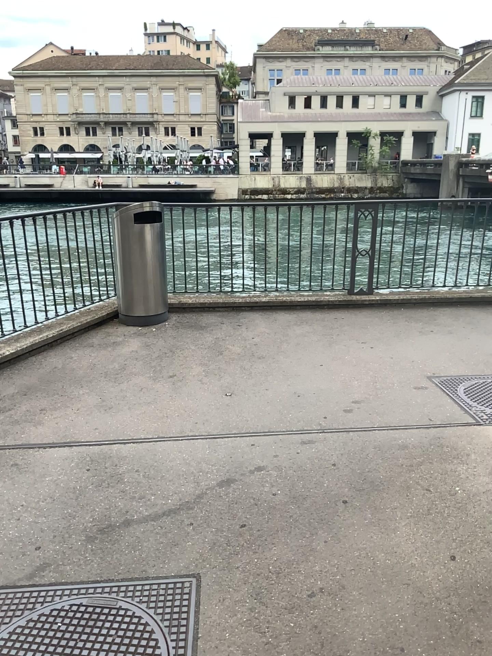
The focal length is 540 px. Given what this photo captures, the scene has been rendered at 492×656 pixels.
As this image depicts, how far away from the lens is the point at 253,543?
226cm

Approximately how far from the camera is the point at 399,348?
449 cm

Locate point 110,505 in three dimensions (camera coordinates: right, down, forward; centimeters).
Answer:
(-63, 86, 255)

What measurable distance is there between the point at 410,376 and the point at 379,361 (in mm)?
358

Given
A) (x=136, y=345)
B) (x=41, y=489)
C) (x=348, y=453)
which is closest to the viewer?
(x=41, y=489)

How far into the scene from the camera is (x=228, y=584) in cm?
206

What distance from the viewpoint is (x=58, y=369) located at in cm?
418

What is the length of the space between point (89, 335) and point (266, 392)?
2.01 m

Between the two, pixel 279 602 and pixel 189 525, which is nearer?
pixel 279 602

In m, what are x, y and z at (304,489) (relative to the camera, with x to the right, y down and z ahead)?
(0.29, 0.81, 2.61)

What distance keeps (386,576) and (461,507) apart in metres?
0.59

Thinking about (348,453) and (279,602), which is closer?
(279,602)

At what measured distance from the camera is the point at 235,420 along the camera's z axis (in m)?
3.34

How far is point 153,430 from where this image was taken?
3.23 m

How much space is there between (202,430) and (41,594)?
133 cm

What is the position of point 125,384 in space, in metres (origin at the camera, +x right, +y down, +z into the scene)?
(-0.86, 0.46, 3.90)

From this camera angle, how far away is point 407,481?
2.64 meters

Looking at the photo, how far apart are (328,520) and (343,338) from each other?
256cm

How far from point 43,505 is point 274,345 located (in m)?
2.50

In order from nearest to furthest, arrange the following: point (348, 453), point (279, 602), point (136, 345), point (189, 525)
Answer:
point (279, 602), point (189, 525), point (348, 453), point (136, 345)

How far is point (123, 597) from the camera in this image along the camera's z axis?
2033mm

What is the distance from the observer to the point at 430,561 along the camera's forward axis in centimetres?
213
